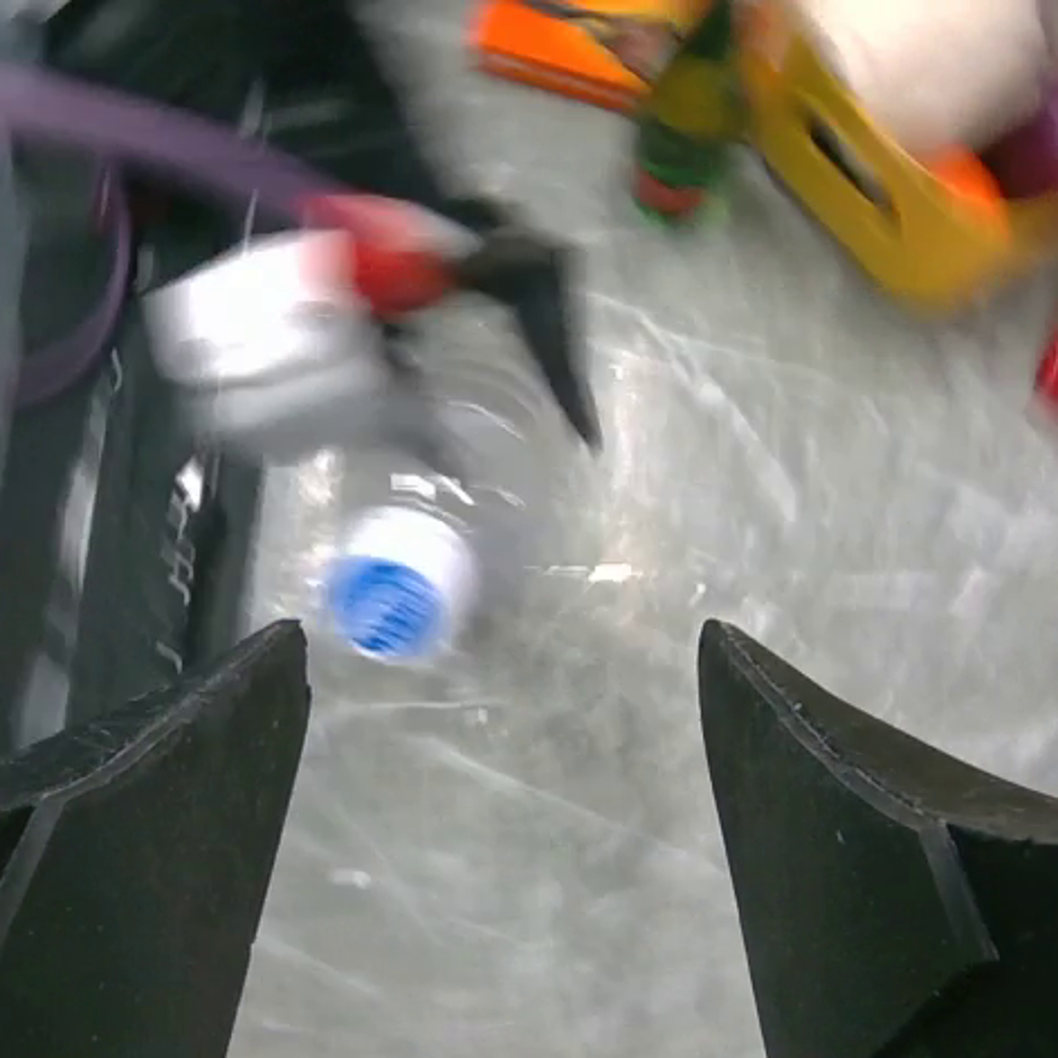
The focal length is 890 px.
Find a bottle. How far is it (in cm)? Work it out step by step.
Pixel: (690, 117)
Opposite edges: (651, 85), (742, 138)
Size in the image = √((742 − 651)² + (138 − 85)²) = 105 px
True size ≈ 5.9 cm
Distance = focal length × true size ÷ size in the image = 890 × 5.9 ÷ 105 = 50.0 cm
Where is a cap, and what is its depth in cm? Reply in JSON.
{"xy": [403, 582], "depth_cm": 21.3}
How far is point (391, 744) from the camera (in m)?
0.477
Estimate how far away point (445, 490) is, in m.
0.512
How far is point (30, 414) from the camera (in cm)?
49.7
